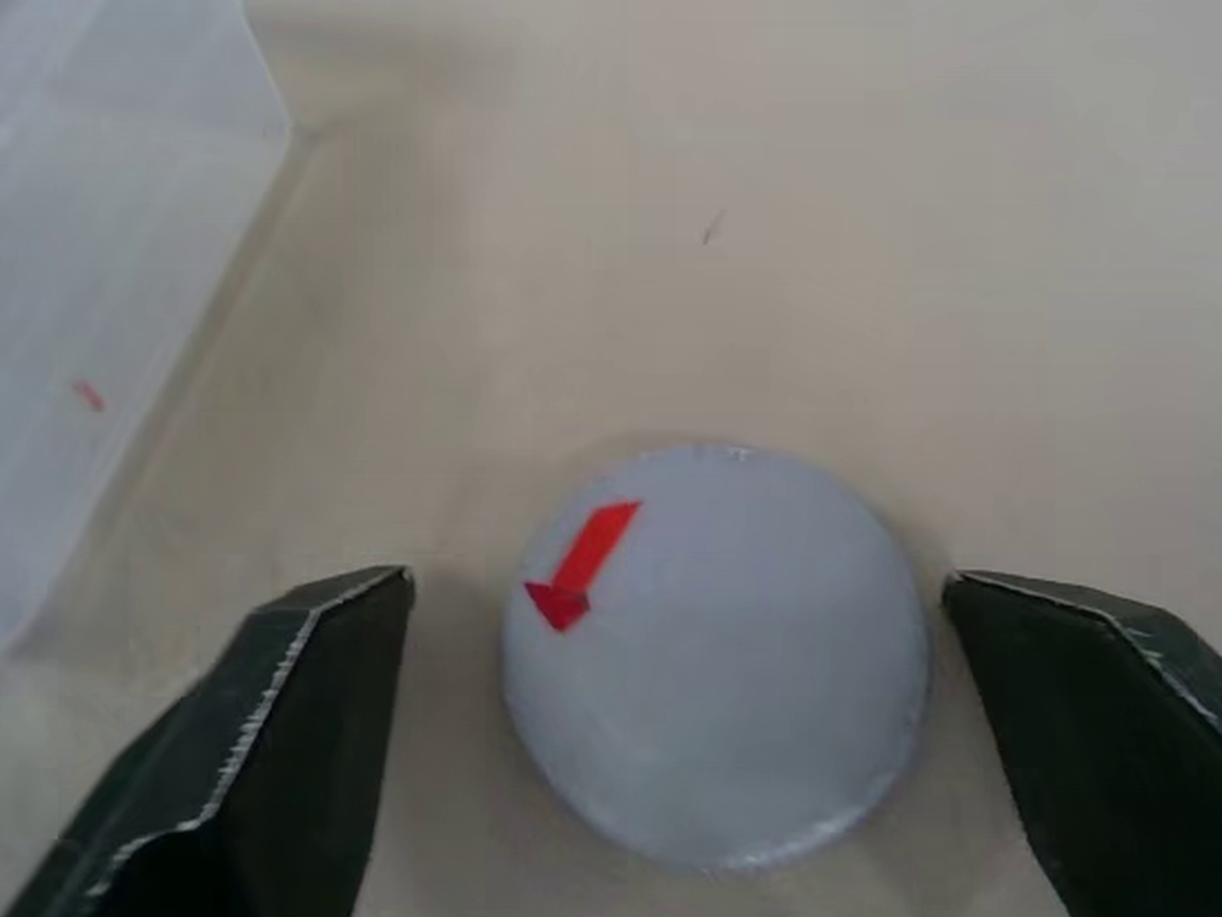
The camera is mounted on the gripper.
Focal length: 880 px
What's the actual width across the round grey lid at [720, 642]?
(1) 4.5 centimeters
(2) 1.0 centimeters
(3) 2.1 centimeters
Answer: 1
